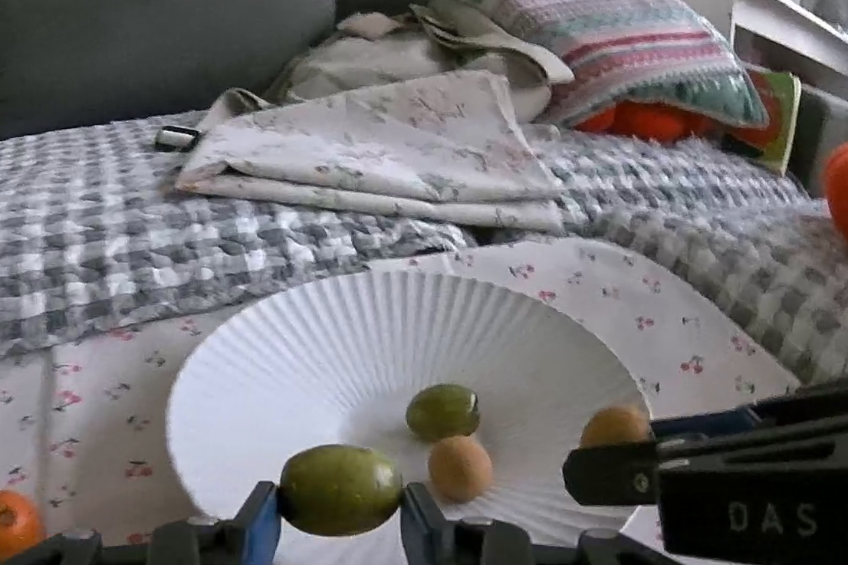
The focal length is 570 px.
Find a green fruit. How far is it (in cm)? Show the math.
Location: (442, 411)
Opposite edges: (406, 419), (478, 405)
Size in the image = √((478 − 406)² + (419 − 405)²) = 73 px
Actual size ≈ 3.5 cm
Distance = focal length × actual size ÷ size in the image = 570 × 3.5 ÷ 73 = 27.3 cm
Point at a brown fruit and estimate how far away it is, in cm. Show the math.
Location: (461, 467)
Opposite edges: (460, 436), (460, 503)
Size in the image = 503 − 436 = 67 px
Actual size ≈ 2.9 cm
Distance = focal length × actual size ÷ size in the image = 570 × 2.9 ÷ 67 = 24.7 cm
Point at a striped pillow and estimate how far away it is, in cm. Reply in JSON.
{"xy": [618, 30], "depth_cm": 52.8}
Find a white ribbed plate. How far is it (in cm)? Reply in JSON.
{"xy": [318, 343], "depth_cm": 30.8}
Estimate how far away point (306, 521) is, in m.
0.139
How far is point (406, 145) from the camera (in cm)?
51.4
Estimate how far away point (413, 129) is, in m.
0.529
